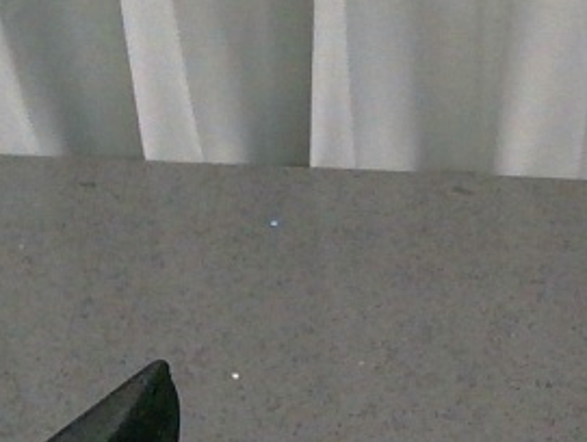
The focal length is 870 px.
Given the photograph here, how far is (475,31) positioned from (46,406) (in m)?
0.379

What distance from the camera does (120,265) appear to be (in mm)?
591

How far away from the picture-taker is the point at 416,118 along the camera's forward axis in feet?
2.151

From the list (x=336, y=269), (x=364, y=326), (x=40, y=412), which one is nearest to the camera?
(x=40, y=412)

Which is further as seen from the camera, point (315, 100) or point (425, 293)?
point (315, 100)

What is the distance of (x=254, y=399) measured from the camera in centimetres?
47.5

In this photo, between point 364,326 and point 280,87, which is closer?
point 364,326

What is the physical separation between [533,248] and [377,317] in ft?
0.429

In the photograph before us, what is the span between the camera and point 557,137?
0.631 metres

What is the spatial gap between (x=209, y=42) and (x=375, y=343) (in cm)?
26.2

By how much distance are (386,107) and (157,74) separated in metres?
0.169

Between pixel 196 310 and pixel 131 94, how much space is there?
0.232 metres

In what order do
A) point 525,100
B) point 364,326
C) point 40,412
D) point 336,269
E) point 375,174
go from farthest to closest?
point 375,174, point 525,100, point 336,269, point 364,326, point 40,412

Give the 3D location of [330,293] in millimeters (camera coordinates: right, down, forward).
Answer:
(24, 45, 549)

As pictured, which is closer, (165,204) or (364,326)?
(364,326)

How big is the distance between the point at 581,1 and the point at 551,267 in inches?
7.19

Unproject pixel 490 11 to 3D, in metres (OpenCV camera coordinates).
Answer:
(0.142, -0.152, 0.612)

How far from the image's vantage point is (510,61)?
2.021 feet

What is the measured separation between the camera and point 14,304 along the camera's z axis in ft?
1.846

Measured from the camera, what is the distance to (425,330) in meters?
0.512

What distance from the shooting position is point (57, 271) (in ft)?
1.932

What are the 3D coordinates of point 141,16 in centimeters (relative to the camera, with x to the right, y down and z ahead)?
(-10.3, -14.3, 62.8)

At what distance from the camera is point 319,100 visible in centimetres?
65.3
